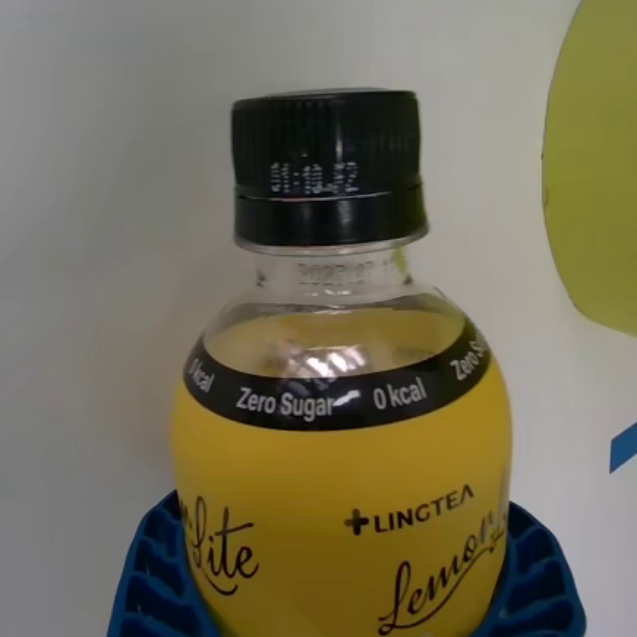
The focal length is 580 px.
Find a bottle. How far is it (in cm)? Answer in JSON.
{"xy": [343, 467], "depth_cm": 9.2}
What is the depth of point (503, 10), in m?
0.178
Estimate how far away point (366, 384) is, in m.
0.094
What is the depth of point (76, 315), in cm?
12.1
